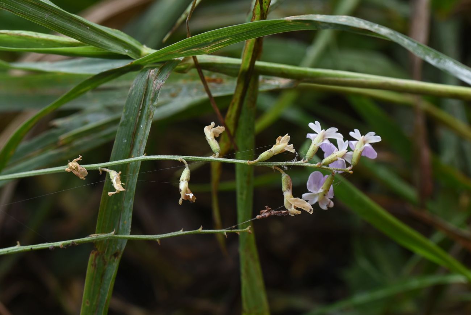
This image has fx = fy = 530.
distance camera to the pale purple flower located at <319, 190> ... 0.135 m.
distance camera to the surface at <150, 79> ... 0.150 m.
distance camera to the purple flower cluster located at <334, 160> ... 0.128 m.
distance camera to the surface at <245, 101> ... 0.166 m.
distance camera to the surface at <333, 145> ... 0.134 m.
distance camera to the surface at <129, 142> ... 0.146 m.
